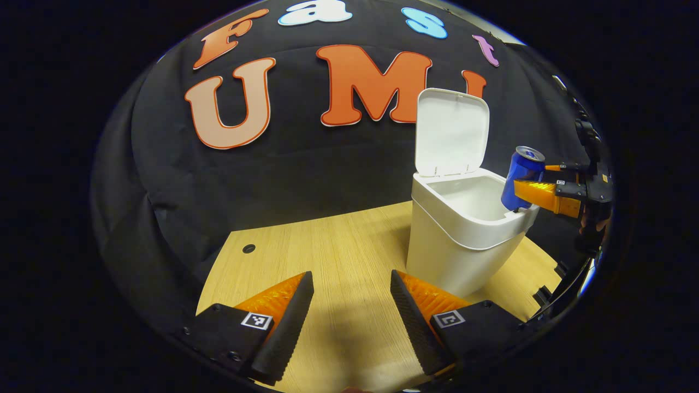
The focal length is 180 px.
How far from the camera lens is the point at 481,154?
29.5cm

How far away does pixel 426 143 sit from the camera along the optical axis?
0.282 m

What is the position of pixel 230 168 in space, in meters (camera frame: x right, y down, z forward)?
(-0.374, -0.112, 0.448)

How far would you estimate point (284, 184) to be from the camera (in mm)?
531

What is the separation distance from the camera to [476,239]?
0.544ft

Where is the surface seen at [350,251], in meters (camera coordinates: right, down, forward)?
(0.002, 0.170, 0.490)

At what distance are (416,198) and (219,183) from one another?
22.63 inches

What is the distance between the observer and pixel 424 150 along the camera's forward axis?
0.948 feet

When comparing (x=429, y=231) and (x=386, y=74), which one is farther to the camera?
(x=386, y=74)

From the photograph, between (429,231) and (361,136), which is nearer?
(429,231)

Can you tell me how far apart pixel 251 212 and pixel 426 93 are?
63.5cm

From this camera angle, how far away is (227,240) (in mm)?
553

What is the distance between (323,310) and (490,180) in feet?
1.605

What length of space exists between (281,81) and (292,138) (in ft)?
0.656

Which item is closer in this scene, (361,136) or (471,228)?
(471,228)

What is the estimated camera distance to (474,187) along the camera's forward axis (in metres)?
0.328

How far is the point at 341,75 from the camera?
367 mm
